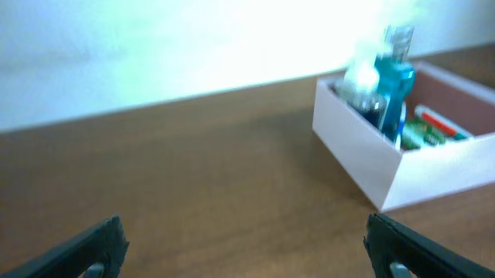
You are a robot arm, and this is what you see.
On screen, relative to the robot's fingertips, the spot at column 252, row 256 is lower.
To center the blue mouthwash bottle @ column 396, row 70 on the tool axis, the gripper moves 19 centimeters to the right and 1 centimeter up.
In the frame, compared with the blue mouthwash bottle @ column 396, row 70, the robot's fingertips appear lower.
